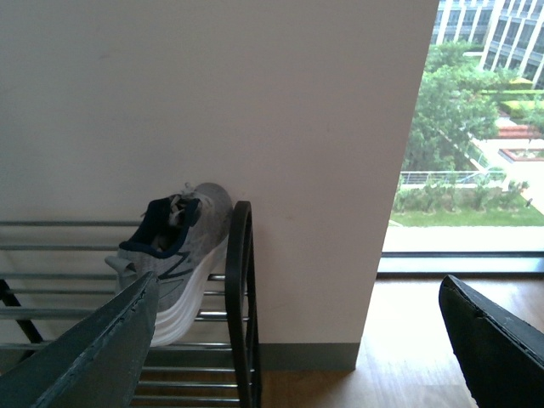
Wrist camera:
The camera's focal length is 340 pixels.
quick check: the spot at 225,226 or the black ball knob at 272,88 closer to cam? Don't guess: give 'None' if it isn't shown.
None
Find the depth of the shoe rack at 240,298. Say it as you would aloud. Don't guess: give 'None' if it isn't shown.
Forty-one centimetres.
